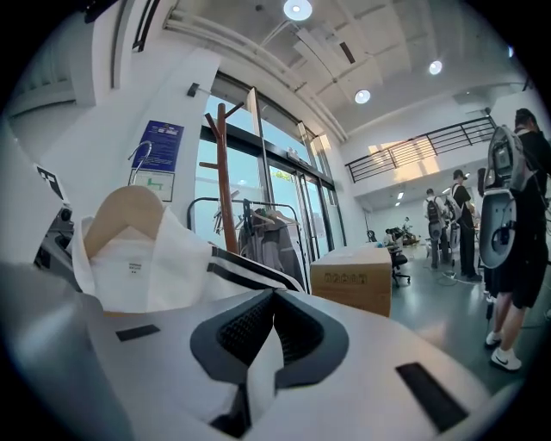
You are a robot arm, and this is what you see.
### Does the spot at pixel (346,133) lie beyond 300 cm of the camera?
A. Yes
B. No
A. Yes

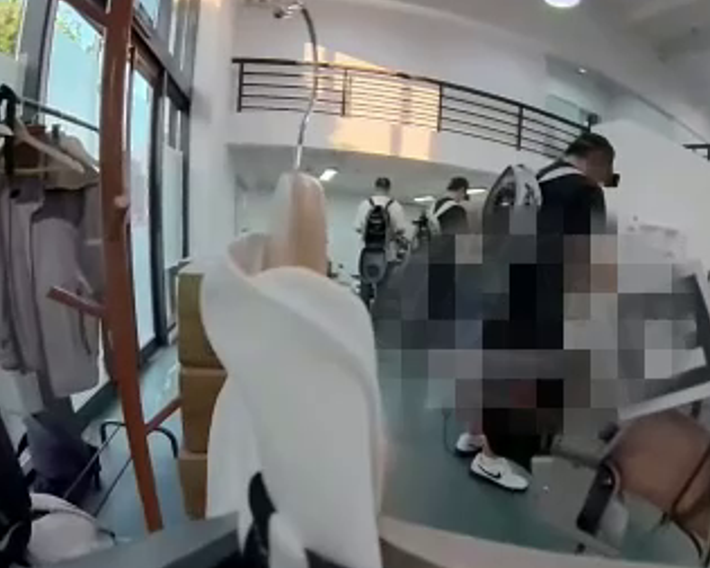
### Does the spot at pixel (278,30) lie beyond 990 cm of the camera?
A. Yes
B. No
B. No

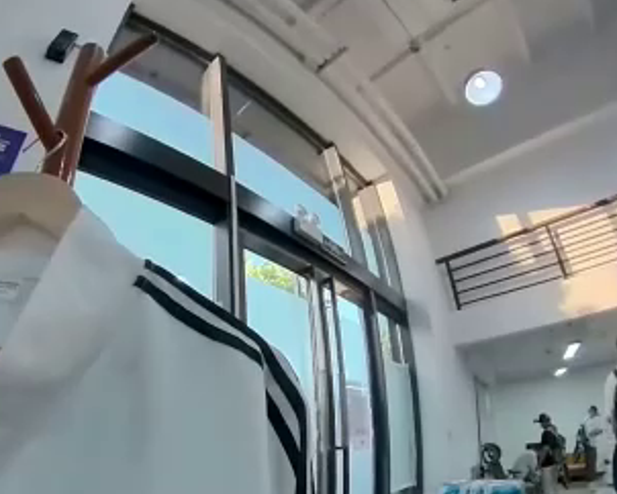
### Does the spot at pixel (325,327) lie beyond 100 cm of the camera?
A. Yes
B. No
A. Yes

